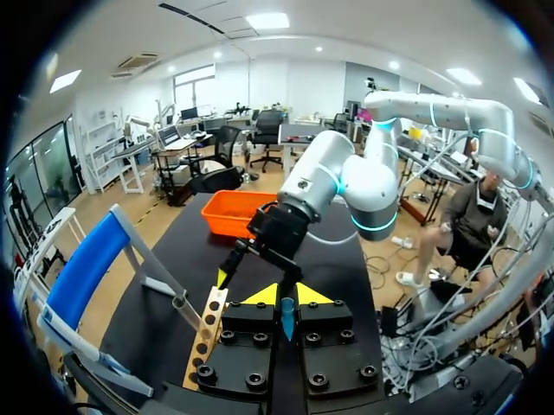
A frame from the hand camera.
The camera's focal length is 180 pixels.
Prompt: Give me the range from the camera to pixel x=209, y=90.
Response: 431.2 centimetres or so.

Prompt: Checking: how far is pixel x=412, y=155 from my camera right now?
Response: 185.4 centimetres or so.

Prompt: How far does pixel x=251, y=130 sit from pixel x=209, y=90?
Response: ~394.7 centimetres

